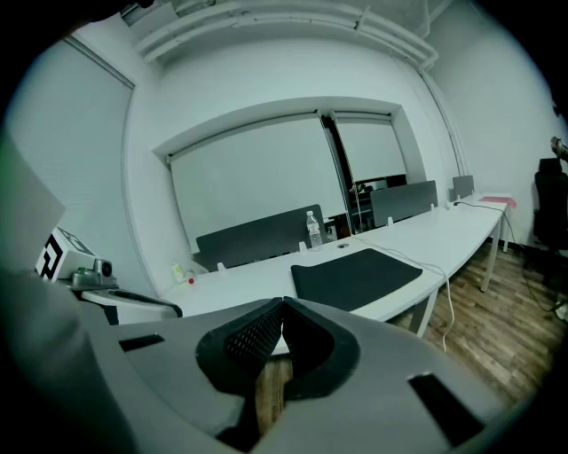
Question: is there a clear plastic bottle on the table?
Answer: Yes, there's one.

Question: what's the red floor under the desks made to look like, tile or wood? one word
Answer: Wood, but it's brown.

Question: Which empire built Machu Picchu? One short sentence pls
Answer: The Inca Empire built Machu Picchu.

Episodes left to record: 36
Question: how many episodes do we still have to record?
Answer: There are 36 episodes left to record.

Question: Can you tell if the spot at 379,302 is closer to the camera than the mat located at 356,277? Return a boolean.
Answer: true

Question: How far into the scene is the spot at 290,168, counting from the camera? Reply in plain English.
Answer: It's about 0.909 metres away.

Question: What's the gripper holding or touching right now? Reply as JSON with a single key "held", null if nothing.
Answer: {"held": null}

